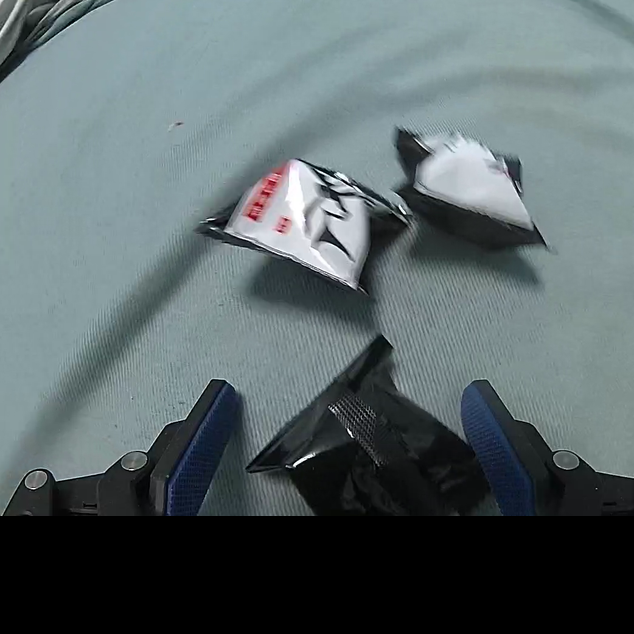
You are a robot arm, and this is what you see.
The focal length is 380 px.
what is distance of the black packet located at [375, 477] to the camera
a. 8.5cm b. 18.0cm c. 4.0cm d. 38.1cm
a
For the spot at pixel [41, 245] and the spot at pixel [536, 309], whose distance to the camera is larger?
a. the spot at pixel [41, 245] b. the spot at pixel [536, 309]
a
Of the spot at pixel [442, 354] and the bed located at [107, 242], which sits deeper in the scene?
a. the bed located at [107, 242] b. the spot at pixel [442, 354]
a
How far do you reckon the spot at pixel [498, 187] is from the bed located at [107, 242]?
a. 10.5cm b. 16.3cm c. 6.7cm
b
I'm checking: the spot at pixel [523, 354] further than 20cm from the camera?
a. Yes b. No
b
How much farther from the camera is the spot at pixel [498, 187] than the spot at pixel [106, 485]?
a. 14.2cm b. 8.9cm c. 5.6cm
c
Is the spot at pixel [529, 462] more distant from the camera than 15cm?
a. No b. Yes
a
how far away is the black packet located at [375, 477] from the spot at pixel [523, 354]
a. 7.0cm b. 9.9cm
a
